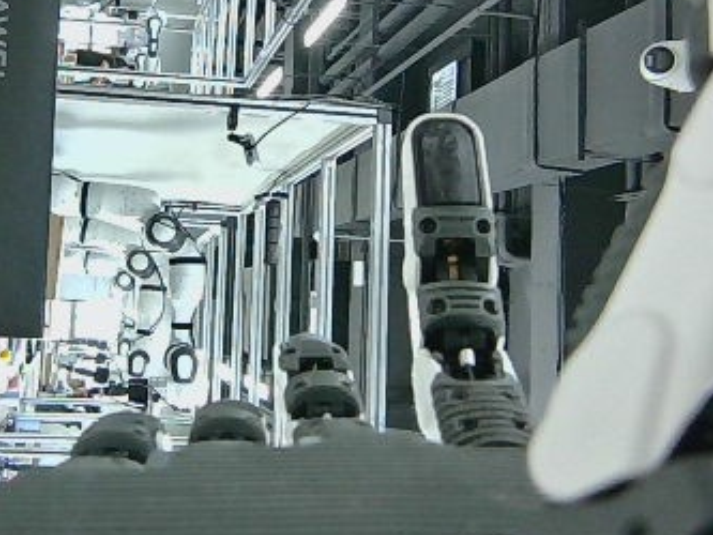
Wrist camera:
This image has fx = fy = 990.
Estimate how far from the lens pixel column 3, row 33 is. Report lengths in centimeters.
~77.6cm

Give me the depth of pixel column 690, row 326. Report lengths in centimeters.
~12.4cm

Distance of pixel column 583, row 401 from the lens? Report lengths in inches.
~5.0in

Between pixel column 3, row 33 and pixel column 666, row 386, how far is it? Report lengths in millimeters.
~758mm

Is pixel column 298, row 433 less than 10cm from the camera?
No

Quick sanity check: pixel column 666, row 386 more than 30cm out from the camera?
No

